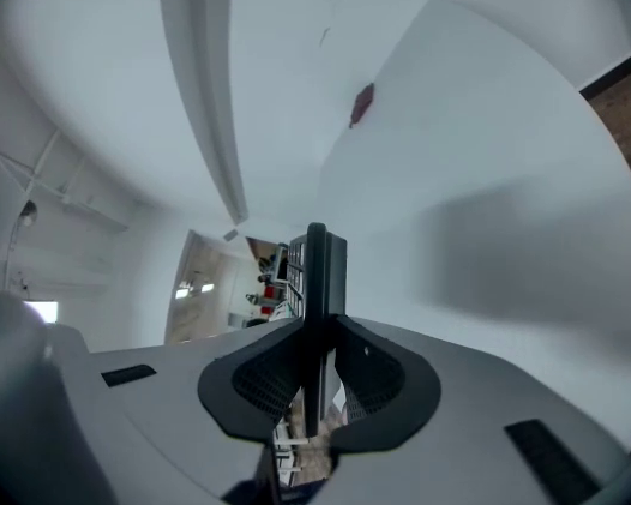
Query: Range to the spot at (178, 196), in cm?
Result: 137.1 centimetres
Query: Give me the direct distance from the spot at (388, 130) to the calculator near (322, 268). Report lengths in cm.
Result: 42.8 centimetres
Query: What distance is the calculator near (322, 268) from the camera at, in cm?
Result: 9.9 centimetres
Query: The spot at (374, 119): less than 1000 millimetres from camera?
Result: yes
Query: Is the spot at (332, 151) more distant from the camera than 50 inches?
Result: no
